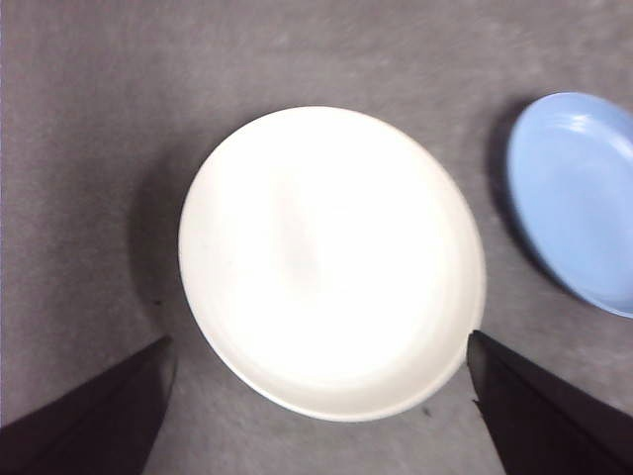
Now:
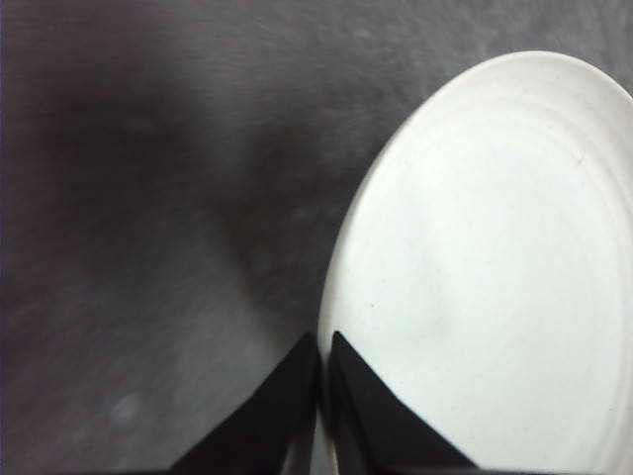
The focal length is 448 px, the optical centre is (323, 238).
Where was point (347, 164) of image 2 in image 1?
[491, 103]
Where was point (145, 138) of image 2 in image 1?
[372, 69]
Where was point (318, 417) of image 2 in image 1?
on the gripper
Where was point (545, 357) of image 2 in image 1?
out of view
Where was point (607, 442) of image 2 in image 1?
out of view
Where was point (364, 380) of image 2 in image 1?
on the gripper
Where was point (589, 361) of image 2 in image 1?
out of view
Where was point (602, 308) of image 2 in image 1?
out of view
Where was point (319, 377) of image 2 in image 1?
on the gripper
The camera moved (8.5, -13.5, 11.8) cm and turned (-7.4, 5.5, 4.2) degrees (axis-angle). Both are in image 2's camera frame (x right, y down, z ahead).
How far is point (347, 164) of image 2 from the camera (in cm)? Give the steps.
Same point in image 1: (491, 103)
Lens distortion: small
Corrected for the turn = (491, 103) rotated by (7.4, -5.5, -4.2) degrees = (438, 31)
Shift in y = 31 - 164 = -133 px
Pixels from centre = 31 - 238 = -207 px
Depth = (focal length * move down - pixels from centre * move ahead) / shift = (448 * (-13.5) - (-207) * 11.8) / (-133) = (-6048 - (-2442.6)) / (-133) = -3605.4 / (-133) = 27.1 cm
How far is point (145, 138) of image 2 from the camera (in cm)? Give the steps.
Same point in image 1: (372, 69)
Lens distortion: small
Corrected for the turn = (372, 69) rotated by (7.4, -5.5, -4.2) degrees = (315, -2)
Shift in x = 315 - 145 = 170 px
Pixels from centre = 315 - 323 = -8 px
Depth = (focal length * move right - pixels from centre * move ahead) / shift = (448 * 8.5 - (-8) * 11.8) / 170 = (3808 - (-94.4)) / 170 = 3902.4 / 170 = 23.0 cm
